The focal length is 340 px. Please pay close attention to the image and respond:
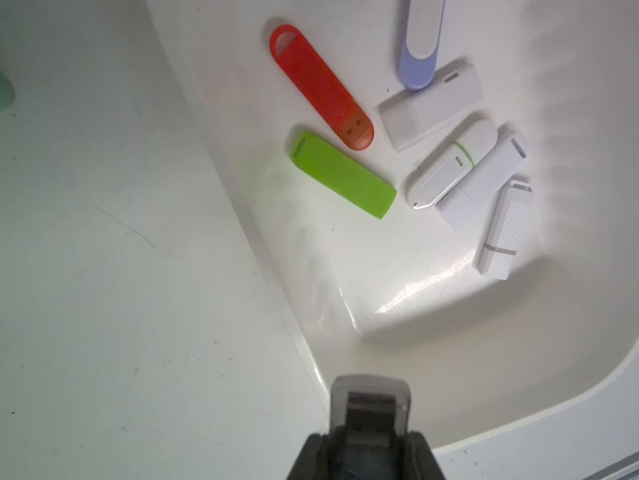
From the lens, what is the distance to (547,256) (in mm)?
193

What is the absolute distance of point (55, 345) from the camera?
0.22 m

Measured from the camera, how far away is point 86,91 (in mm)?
183

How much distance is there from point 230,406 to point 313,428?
0.06 meters

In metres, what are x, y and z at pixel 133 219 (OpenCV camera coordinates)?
(-0.097, -0.010, 0.199)

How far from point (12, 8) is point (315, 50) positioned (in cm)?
13.3

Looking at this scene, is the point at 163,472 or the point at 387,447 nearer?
the point at 387,447

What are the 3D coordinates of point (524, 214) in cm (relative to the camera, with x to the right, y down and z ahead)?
(12.4, -1.4, 18.9)

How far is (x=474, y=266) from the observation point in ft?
0.66

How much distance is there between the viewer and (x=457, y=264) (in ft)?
0.66

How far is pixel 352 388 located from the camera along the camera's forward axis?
79 millimetres

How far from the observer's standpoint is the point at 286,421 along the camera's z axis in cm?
23.6

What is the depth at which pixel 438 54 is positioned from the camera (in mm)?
170

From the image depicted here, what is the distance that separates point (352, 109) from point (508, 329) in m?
0.16

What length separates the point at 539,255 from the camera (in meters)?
0.20

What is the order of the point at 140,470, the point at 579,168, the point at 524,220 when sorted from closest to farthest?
the point at 579,168
the point at 524,220
the point at 140,470

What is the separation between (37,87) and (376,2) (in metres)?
0.16

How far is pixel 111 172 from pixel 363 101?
134mm

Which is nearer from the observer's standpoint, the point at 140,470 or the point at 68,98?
the point at 68,98

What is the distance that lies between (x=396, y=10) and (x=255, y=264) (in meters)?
0.14

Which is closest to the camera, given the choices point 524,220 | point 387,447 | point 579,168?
point 387,447

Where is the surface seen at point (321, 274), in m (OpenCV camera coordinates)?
(0.003, 0.020, 0.204)

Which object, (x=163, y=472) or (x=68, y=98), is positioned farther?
(x=163, y=472)
